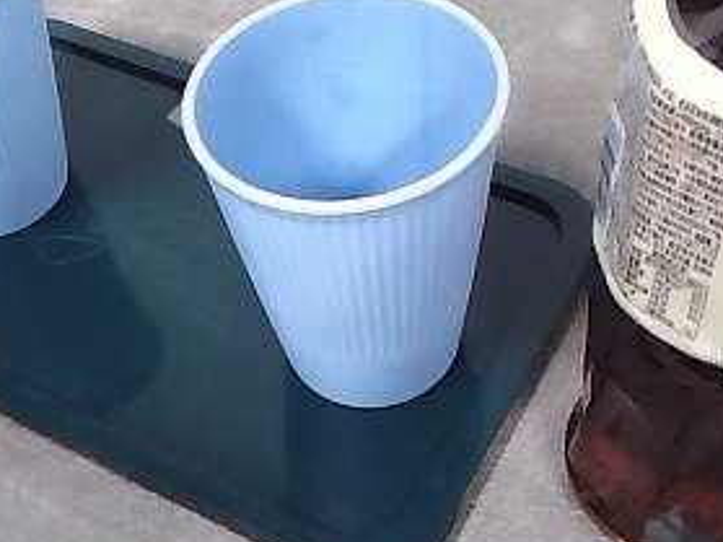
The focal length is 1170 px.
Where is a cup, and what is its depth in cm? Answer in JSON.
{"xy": [340, 110], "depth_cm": 34.3}
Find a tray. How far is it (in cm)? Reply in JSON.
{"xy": [110, 325], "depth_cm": 39.0}
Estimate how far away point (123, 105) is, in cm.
45.7
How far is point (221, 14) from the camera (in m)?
0.486
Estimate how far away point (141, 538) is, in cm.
34.6
